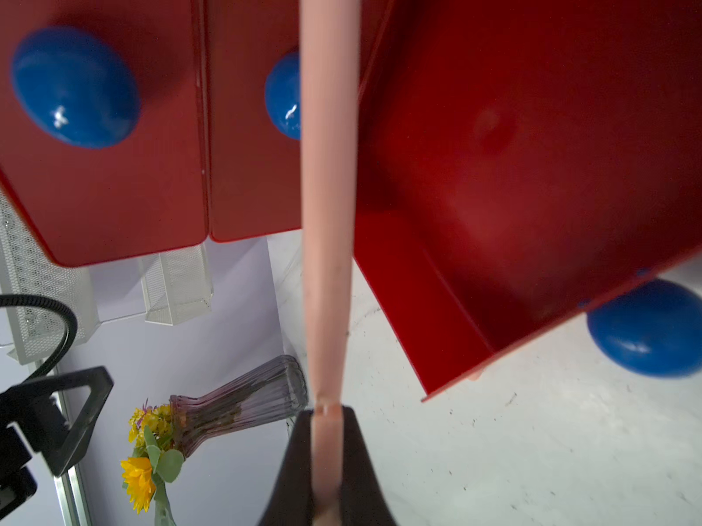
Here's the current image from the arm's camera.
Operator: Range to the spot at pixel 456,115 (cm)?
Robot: approximately 19 centimetres
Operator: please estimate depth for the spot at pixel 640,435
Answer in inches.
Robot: approximately 6 inches
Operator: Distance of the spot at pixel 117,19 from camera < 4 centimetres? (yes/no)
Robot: no
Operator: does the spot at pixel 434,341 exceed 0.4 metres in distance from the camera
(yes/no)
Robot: no
